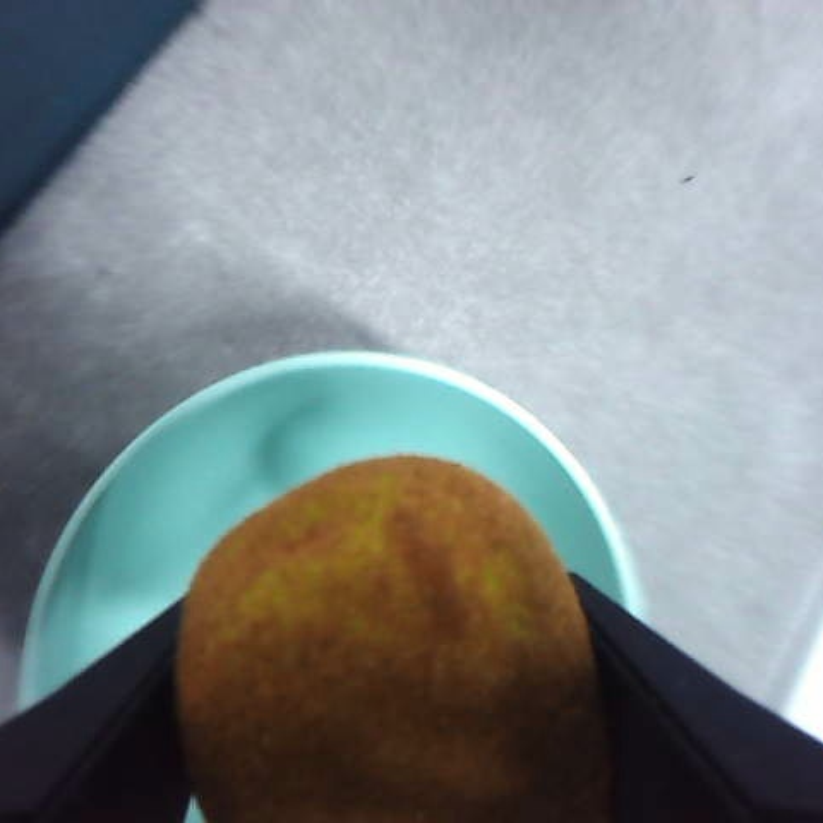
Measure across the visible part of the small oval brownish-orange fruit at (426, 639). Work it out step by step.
Real span ~ 4.8 cm
Edge pixels: (180, 639), (588, 639)
Span in pixels = 588 - 180 = 408 px
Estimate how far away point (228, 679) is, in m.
0.083
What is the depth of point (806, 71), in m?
0.270
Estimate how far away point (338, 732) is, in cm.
7.9
